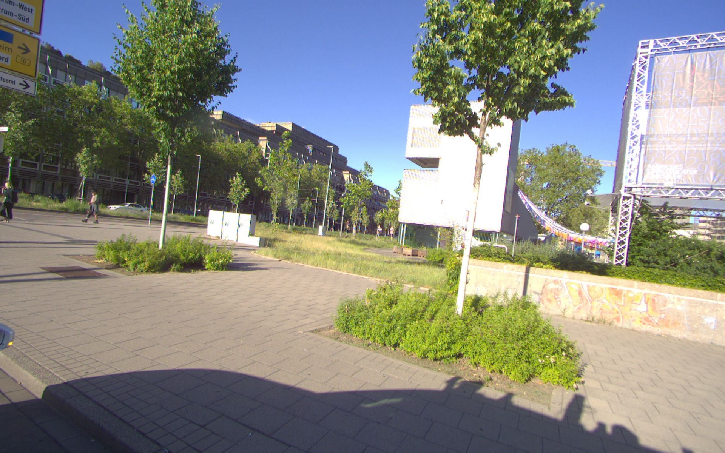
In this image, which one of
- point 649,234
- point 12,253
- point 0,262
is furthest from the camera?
point 649,234

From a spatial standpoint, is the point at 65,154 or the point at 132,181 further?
the point at 132,181

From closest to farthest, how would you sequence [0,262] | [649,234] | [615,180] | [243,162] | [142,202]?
1. [0,262]
2. [649,234]
3. [615,180]
4. [142,202]
5. [243,162]

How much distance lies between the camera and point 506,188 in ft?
104

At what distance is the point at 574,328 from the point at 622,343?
832 mm

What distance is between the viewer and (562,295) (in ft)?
26.1

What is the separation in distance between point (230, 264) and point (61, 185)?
6919cm

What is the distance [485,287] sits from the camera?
8750 mm

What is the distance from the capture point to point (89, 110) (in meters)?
59.9

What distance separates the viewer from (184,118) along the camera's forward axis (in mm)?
8917

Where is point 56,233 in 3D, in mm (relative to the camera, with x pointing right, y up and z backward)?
(-10973, 116, -13266)

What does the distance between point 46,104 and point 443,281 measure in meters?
58.0

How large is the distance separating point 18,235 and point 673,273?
20.1 m

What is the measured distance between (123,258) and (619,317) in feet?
33.2

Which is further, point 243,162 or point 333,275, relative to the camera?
point 243,162

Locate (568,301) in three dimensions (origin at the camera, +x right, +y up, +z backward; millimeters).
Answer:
(4324, -1331, -7890)

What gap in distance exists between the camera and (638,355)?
554cm

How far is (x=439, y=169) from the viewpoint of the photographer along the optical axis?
34218mm

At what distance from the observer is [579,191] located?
207 ft

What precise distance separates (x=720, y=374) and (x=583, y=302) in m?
2.81

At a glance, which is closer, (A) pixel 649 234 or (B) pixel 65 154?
(A) pixel 649 234

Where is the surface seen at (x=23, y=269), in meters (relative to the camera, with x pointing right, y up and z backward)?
(-6.14, -0.56, -6.71)

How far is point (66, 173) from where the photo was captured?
57762 millimetres
